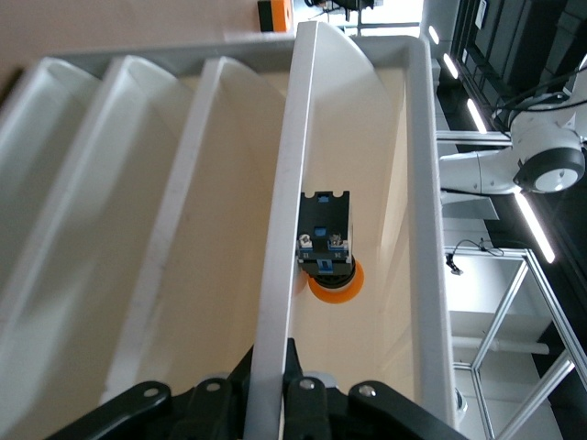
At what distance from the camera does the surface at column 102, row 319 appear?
8.9 inches
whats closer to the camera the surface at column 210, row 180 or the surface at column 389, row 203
The surface at column 210, row 180
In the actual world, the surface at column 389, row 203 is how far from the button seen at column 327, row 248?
5.0 inches
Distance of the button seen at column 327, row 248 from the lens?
7.8 inches
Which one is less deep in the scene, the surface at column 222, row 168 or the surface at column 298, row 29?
The surface at column 298, row 29
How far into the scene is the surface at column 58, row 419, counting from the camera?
7.6 inches
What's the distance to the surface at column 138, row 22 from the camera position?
15.4 inches
